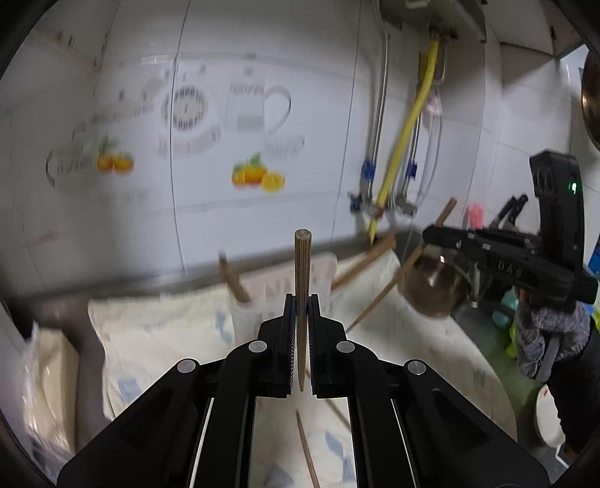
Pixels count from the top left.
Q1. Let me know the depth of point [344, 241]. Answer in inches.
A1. The estimated depth of point [344, 241] from the camera is 21.8in.

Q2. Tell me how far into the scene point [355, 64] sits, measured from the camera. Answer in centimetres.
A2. From the viewpoint of this photo, point [355, 64] is 35.7cm away.

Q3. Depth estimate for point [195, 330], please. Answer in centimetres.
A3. Point [195, 330] has a depth from the camera of 37.9cm.

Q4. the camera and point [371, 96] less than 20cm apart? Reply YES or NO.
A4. NO

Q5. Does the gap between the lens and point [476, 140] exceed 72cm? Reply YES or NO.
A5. NO

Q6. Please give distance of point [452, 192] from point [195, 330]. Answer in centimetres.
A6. Taking depth into account, point [452, 192] and point [195, 330] are 71.8cm apart.

